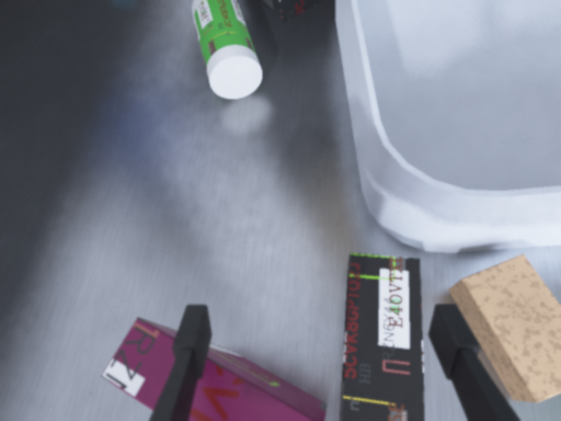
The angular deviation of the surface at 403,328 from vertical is 90 deg.
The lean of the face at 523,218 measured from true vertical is 0 deg.
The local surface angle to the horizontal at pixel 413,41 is 0 deg.
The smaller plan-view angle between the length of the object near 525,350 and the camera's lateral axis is 70 deg.
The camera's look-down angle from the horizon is 64 deg.
